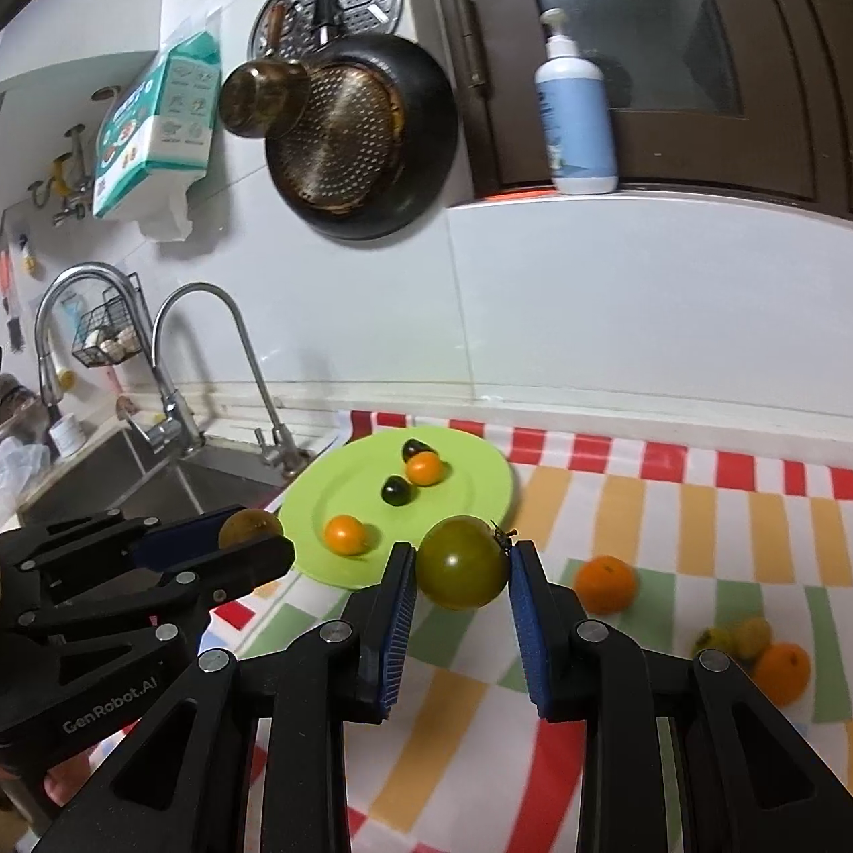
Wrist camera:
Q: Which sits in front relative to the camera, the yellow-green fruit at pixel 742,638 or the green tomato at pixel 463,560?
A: Between the yellow-green fruit at pixel 742,638 and the green tomato at pixel 463,560, the one more in the foreground is the green tomato.
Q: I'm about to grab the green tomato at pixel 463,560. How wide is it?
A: For the green tomato at pixel 463,560, the width is 26 millimetres.
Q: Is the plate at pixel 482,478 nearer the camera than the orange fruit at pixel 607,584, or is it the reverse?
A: Looking at the plate at pixel 482,478 and the orange fruit at pixel 607,584, the camera sits closer to the orange fruit.
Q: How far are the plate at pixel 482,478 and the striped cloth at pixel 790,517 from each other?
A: The plate at pixel 482,478 and the striped cloth at pixel 790,517 sit about 293 millimetres from each other.
